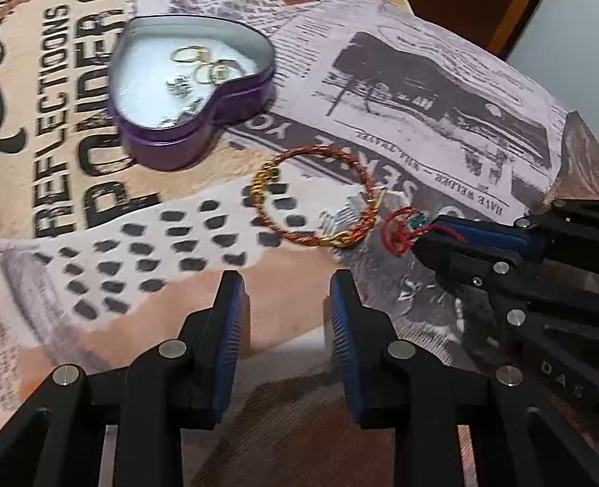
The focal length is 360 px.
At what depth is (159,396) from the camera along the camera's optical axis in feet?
0.216

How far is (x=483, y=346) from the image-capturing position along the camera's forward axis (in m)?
0.147

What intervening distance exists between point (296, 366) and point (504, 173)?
163 mm

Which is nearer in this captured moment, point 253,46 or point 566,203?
point 566,203

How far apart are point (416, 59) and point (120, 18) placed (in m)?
0.233

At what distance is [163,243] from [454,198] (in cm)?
15.0

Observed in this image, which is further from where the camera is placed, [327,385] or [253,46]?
[253,46]

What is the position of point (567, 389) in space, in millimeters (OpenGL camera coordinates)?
(83, -50, -83)

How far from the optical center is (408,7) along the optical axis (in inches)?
17.47

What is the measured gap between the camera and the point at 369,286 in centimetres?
16.0

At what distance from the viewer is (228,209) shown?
17.2 centimetres

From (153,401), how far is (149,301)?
0.083 metres

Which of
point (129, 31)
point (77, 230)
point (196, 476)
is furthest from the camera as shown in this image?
point (129, 31)

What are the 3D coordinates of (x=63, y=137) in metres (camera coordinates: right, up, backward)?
(-0.138, 0.057, -0.170)

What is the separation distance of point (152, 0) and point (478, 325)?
12.57 inches

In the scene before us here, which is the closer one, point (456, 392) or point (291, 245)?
point (456, 392)

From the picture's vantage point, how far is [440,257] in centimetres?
15.7

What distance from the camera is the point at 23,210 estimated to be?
14.6 centimetres

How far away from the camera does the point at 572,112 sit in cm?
25.0

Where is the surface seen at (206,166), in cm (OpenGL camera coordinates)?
(-4.9, 4.0, -18.3)

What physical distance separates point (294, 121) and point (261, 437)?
0.167m

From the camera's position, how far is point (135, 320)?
134 mm

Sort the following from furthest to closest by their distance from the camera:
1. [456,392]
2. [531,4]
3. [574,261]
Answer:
1. [531,4]
2. [574,261]
3. [456,392]
